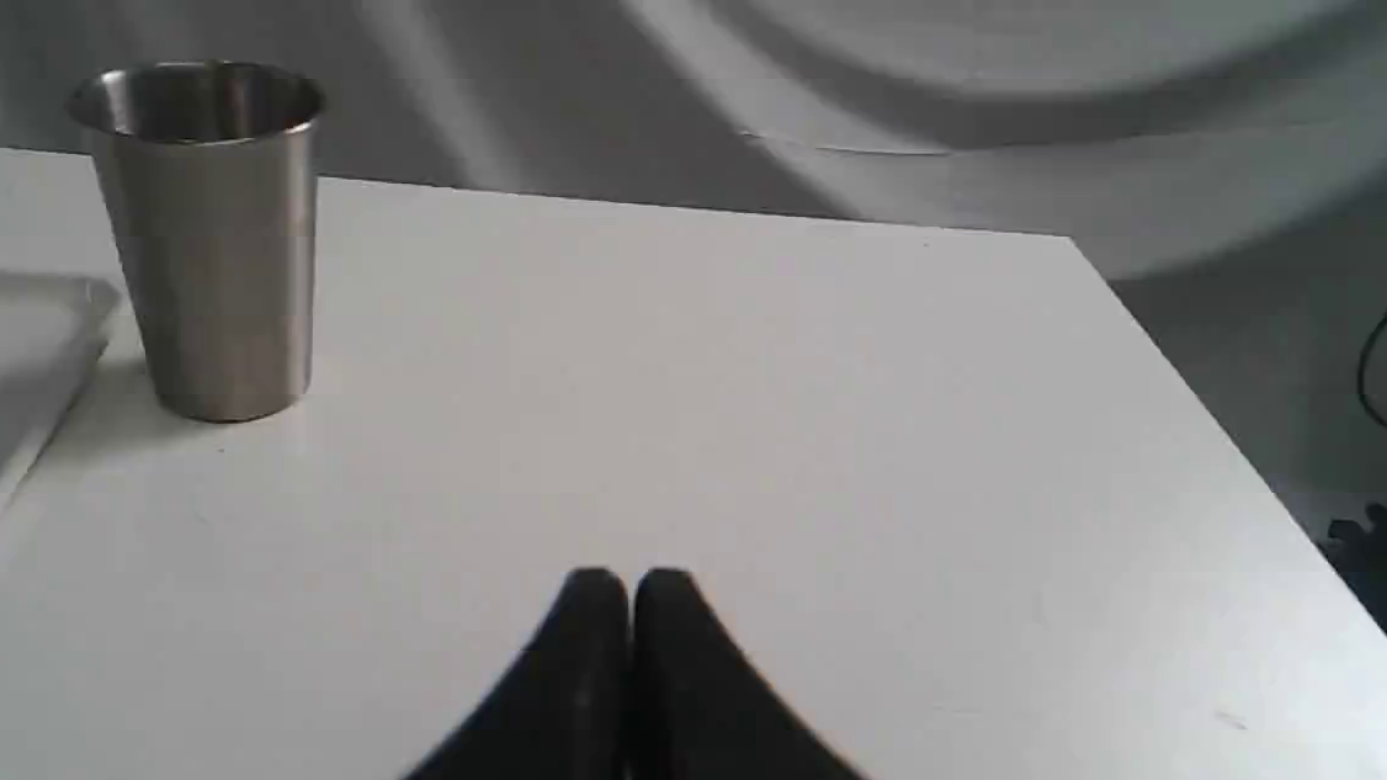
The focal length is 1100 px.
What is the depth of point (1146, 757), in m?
0.35
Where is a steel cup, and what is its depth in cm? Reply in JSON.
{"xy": [205, 239], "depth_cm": 39.4}
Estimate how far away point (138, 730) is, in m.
0.31
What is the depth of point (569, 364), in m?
0.51
